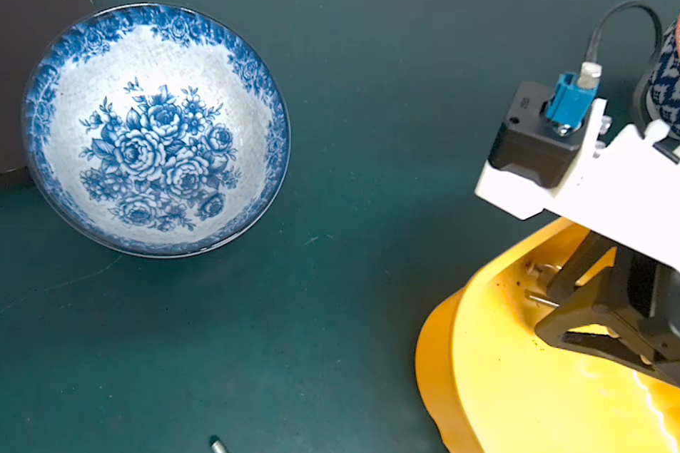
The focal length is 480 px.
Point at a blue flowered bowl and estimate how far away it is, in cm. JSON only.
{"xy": [154, 105], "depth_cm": 25.7}
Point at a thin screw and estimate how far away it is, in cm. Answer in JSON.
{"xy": [215, 444], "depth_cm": 23.2}
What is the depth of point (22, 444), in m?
0.213
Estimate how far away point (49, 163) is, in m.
0.206
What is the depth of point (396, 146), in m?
0.309
